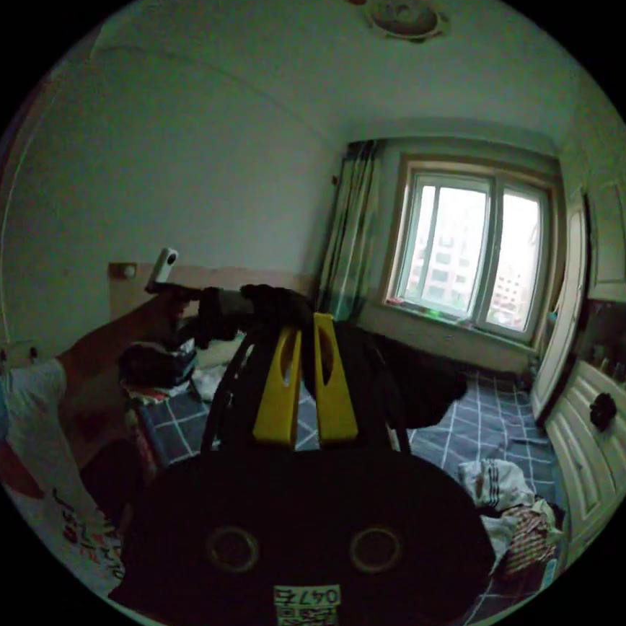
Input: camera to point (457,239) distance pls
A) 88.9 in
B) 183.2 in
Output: A
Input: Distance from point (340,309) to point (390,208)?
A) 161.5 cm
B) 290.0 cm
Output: A
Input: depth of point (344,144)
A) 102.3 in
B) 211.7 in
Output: A
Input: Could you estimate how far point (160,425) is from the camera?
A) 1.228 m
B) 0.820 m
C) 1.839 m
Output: B
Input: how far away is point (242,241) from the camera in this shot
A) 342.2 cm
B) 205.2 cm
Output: B
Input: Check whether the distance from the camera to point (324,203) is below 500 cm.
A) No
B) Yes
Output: B
